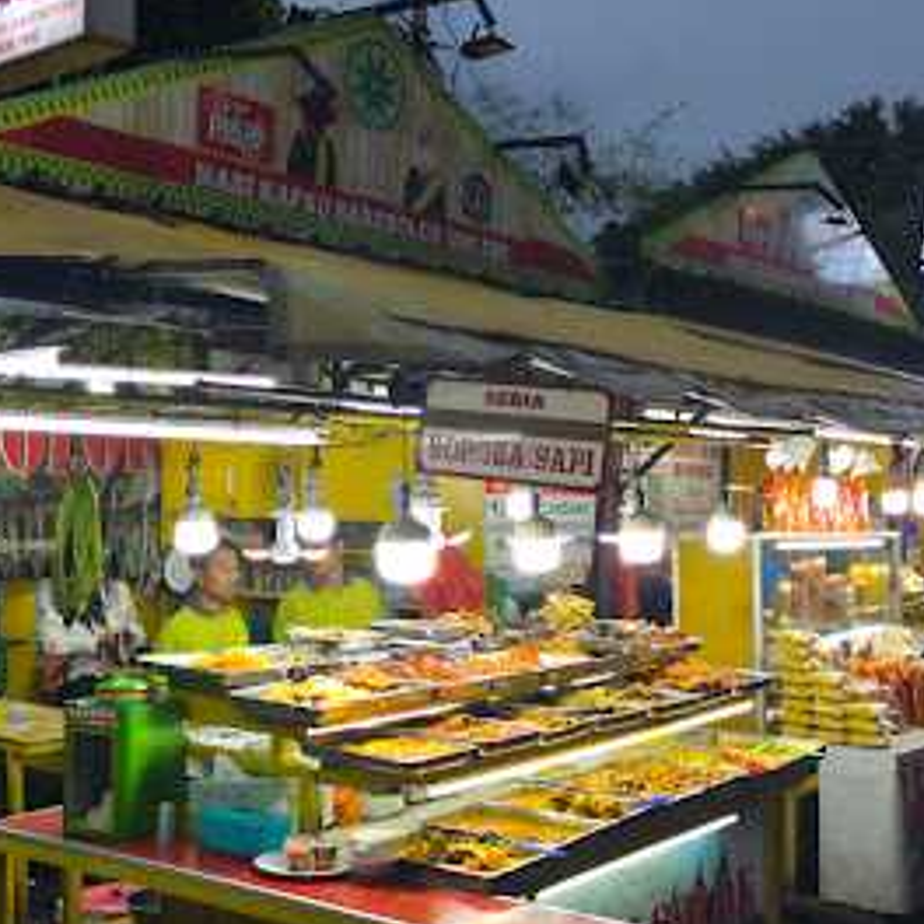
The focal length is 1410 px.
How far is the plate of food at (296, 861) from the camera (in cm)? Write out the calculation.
Edge pixels: (253, 858), (351, 858)
Real span ~ 37.4 cm
Span in the image = 351 - 253 = 98 px
Depth = focal length * real span / span in the image = 1410 * 37.4 / 98 = 538.1 cm
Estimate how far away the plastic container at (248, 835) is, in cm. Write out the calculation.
Edge pixels: (192, 828), (289, 835)
Real span ~ 38.8 cm
Span in the image = sqrt((289 - 192)**2 + (835 - 828)**2) = 97 px
Depth = focal length * real span / span in the image = 1410 * 38.8 / 97 = 564.0 cm
